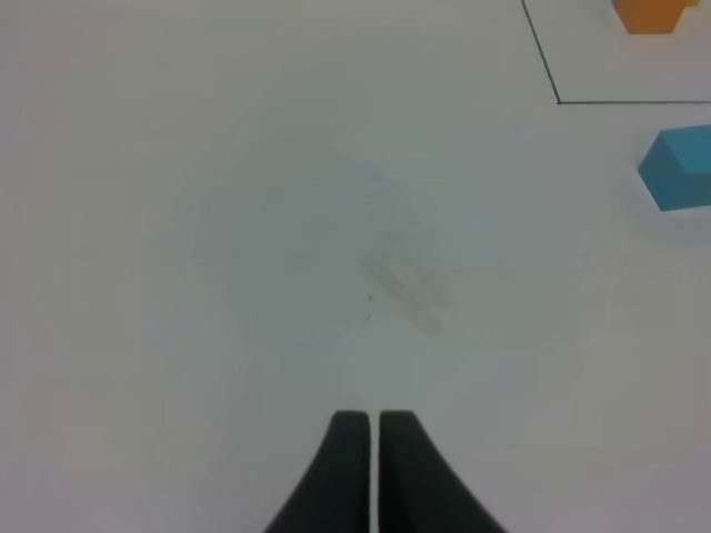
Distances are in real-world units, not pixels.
the point at [52, 269] distance from the point at [261, 337]: 131 mm
farthest of the point at [688, 235] and the point at [138, 406]: the point at [688, 235]
measured depth of the point at [52, 269]: 397 mm
the point at [391, 161] / the point at [643, 376] distance: 212 mm
the point at [643, 376] z-depth: 381 mm
camera range to the point at [333, 184]: 452 mm
